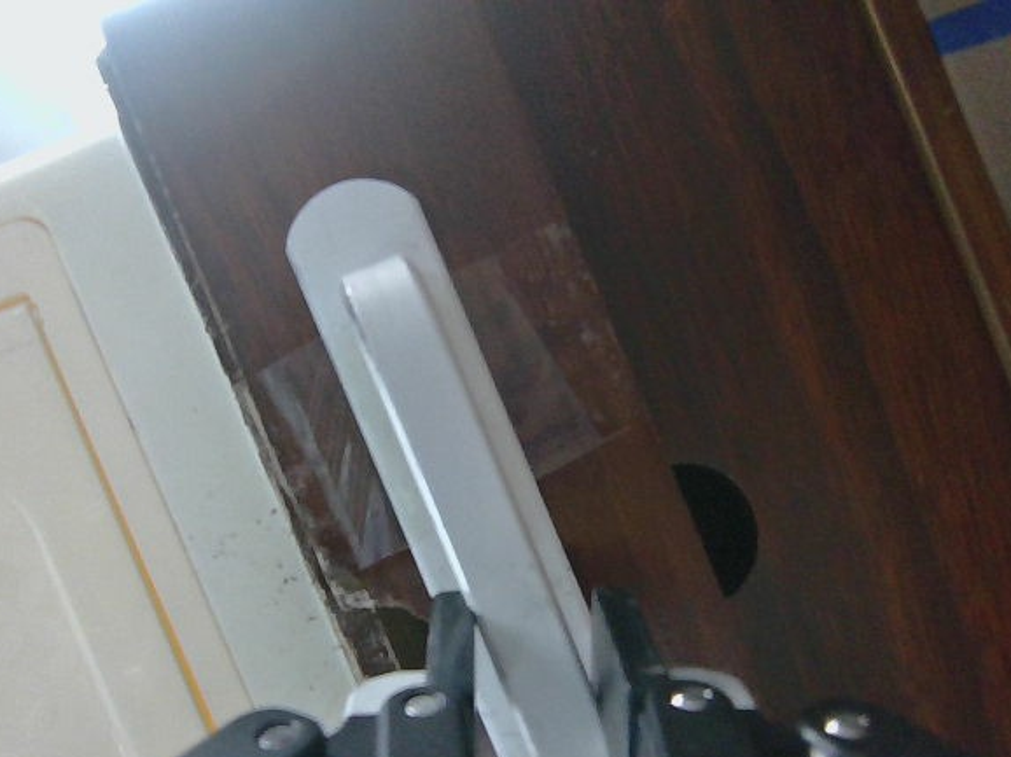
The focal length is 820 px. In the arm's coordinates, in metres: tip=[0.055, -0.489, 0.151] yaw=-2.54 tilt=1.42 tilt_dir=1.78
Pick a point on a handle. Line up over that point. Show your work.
Handle: pixel (464, 507)
Going straight down, the gripper lands at: (562, 605)
Error right in the image ~ -0.023 m
Error up in the image ~ 0.016 m
Image right, in the arm's axes = (cos(yaw), sin(yaw)) = (cos(-2.54), sin(-2.54)) = (-0.824, -0.566)
Image up, in the arm's axes = (-sin(yaw), cos(yaw)) = (0.566, -0.824)
Move = error right * image right + error up * image up = -0.023 * (-0.824, -0.566) + 0.016 * (0.566, -0.824) = (0.028, 0.000) m
New position = tip + move = (0.055, -0.489) + (0.028, 0.000) = (0.083, -0.489) m
Distance to move = sqrt(0.028**2 + 0.000**2) = 0.028 m
Lined up before moving (within 0.02 m)? 0.028 >= 0.02, so no
